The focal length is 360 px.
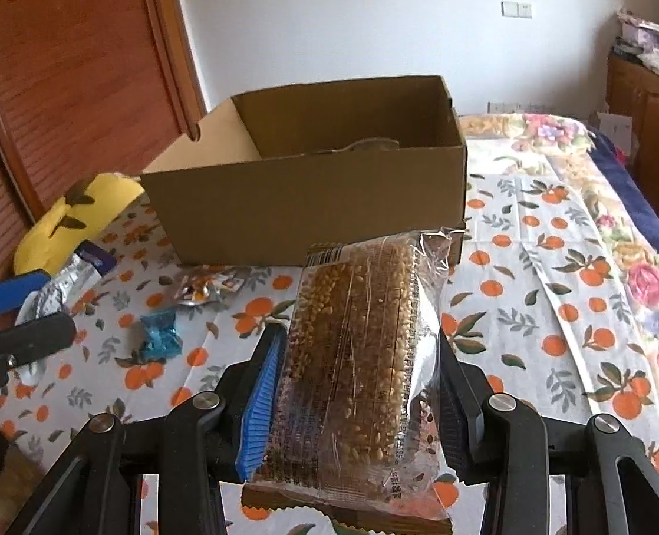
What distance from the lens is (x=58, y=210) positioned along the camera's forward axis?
62.6 cm

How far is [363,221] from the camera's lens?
30.6cm

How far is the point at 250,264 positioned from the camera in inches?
14.70

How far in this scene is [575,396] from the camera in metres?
0.206

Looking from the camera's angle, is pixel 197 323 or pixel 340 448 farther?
pixel 197 323

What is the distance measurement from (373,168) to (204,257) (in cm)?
21.4

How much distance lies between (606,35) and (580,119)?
0.574 m

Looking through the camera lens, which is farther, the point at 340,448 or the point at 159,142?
the point at 159,142

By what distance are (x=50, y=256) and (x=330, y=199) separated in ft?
2.047

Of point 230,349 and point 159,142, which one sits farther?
point 159,142

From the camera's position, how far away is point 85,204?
643mm

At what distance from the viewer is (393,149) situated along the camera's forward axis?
253 millimetres

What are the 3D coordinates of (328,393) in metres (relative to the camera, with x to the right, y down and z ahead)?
(-0.001, 0.033, 0.091)

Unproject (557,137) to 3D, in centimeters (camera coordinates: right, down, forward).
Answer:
(77.4, -43.2, 100.1)

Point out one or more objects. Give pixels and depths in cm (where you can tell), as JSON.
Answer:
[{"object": "small blue wrapped candy", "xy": [161, 338], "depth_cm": 29.6}, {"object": "clear-wrapped brown grain bar", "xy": [355, 355]}]

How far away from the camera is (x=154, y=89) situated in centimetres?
102.1

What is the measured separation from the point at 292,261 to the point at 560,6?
2060 millimetres

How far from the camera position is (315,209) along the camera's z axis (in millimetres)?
305
